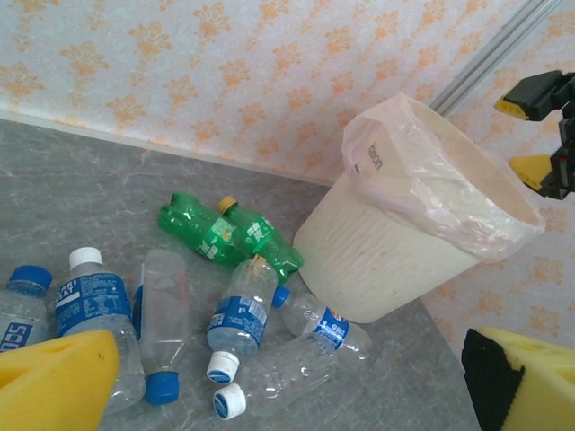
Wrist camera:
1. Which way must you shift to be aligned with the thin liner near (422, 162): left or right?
right
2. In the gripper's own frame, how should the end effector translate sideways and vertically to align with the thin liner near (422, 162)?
right 15.5 centimeters, down 4.9 centimeters
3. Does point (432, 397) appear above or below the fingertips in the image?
below
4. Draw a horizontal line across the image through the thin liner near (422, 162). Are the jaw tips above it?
no
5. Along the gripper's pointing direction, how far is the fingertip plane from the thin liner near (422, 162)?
32.8 centimeters
